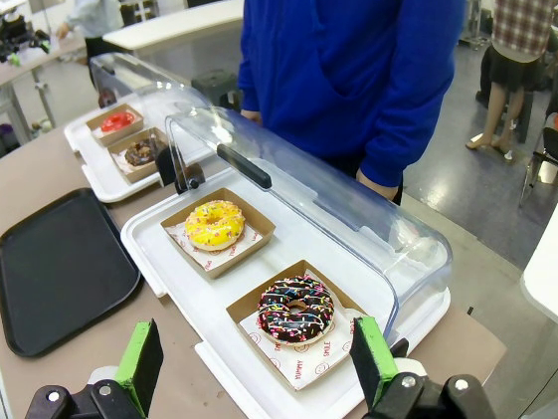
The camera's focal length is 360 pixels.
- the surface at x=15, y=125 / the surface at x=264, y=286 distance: 217.6 cm
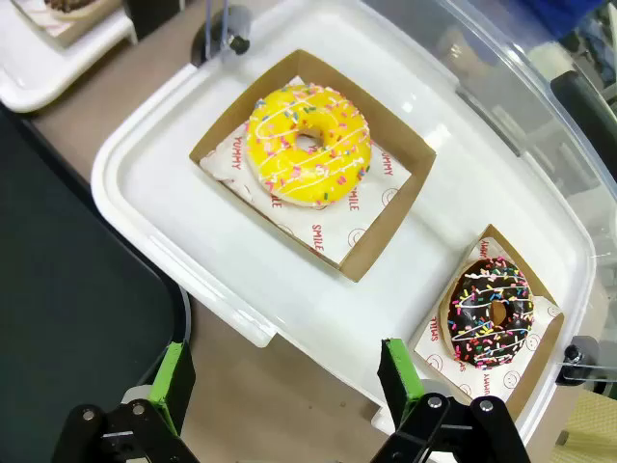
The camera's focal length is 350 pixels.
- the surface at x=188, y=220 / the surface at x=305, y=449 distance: 19.6 cm
